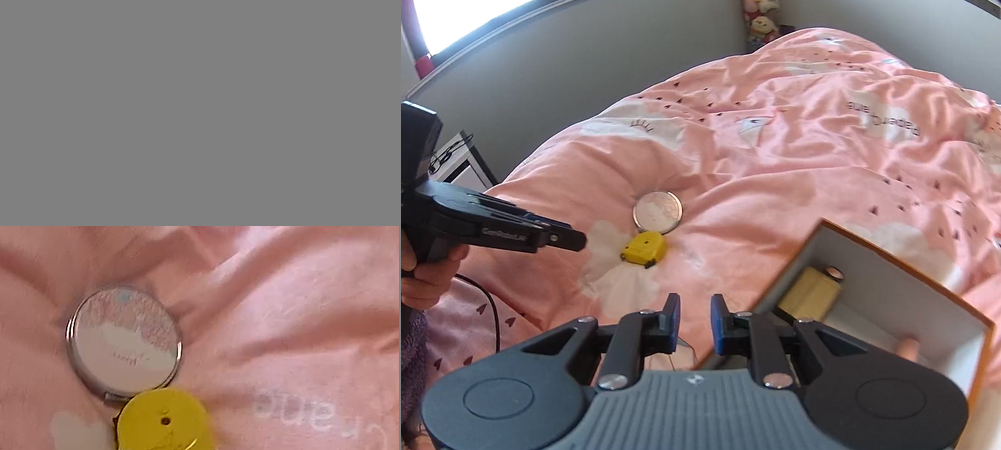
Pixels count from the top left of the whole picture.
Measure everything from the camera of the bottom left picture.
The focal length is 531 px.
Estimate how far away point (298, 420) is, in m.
0.305
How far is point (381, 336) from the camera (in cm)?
34.5
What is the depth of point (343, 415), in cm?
30.7
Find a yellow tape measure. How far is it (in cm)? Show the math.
Location: (161, 433)
Opposite edges: (115, 440), (212, 429)
Size in pixels = √((212 − 115)² + (440 − 429)²) = 98 px
Real size ≈ 5.5 cm
Depth = focal length × real size / size in pixels = 531 × 5.5 / 98 = 29.8 cm
